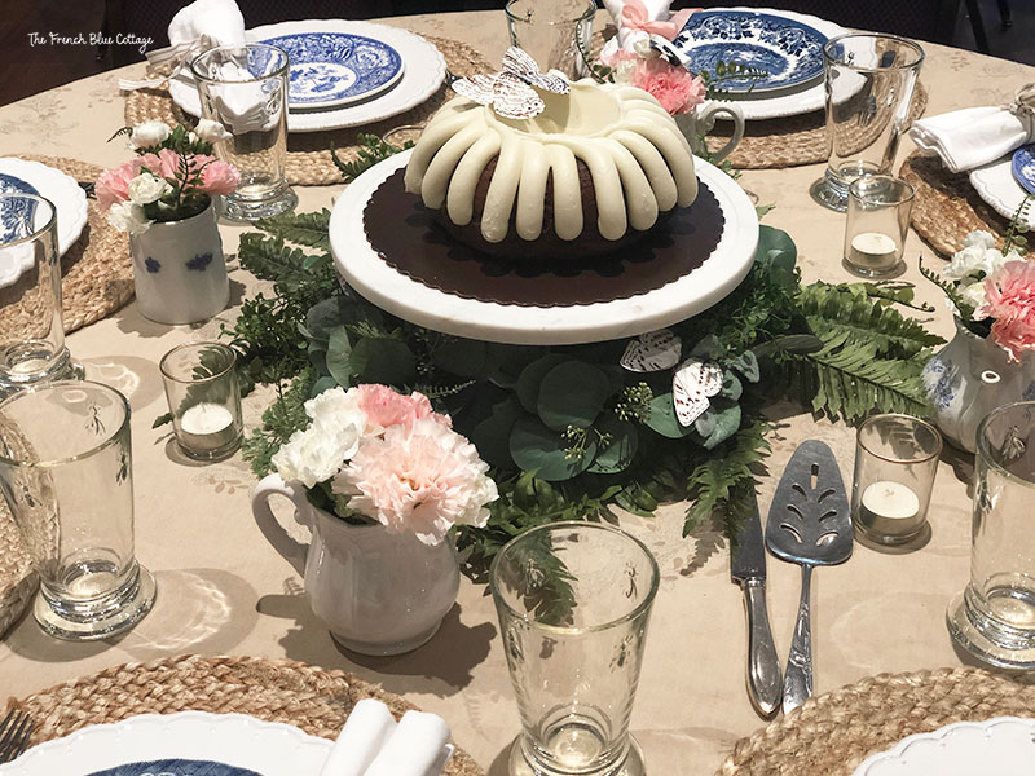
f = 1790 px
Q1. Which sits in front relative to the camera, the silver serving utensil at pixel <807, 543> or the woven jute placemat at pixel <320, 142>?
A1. the silver serving utensil

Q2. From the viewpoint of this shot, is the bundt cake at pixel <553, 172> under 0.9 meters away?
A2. no

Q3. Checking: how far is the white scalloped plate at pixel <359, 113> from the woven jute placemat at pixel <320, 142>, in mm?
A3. 52 millimeters

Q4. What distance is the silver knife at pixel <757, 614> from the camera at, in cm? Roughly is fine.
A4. 119 centimeters

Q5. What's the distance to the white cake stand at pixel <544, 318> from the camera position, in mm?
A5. 1284 millimeters

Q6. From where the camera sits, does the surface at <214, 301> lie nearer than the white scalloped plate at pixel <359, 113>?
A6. yes

